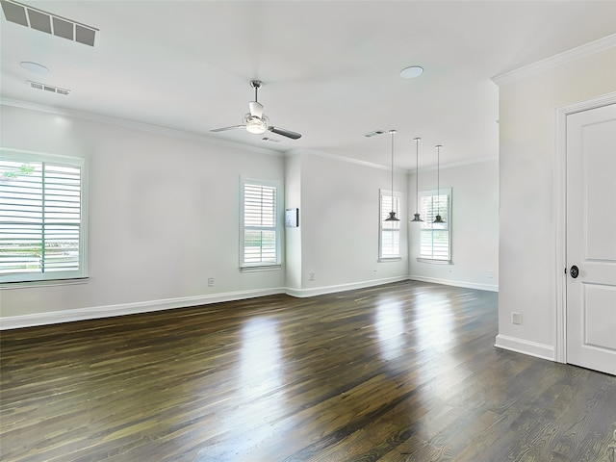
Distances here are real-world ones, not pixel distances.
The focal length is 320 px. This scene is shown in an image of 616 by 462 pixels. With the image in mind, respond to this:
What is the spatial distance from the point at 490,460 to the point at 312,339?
2.31 metres

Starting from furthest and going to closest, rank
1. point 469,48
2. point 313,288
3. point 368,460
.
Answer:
1. point 313,288
2. point 469,48
3. point 368,460

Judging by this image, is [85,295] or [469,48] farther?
[85,295]

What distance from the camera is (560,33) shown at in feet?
8.82

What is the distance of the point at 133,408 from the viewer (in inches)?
90.9

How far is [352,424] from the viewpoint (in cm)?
210

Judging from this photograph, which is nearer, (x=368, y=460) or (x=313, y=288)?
(x=368, y=460)

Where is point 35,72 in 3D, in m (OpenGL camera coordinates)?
(-2.95, 1.71, -3.41)

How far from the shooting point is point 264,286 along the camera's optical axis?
6.55m

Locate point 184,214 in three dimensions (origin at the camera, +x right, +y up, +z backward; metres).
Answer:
(-2.17, 0.30, -5.53)

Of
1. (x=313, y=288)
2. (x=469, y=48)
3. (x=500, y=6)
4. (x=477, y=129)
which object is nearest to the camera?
(x=500, y=6)

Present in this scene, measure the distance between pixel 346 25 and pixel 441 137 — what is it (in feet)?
12.0

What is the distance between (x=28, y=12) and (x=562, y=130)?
15.7 feet

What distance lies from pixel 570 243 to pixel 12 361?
5.60 meters

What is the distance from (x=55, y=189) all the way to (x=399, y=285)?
23.0ft

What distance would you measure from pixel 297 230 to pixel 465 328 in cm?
350

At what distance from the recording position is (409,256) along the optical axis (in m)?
8.80

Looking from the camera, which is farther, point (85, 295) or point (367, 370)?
point (85, 295)

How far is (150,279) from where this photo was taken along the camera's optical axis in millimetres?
5176

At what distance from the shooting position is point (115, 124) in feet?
16.1

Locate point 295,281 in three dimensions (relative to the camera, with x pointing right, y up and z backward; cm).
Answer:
(-25, -106, -659)

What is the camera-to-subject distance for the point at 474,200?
738cm

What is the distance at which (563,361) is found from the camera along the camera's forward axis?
3059mm
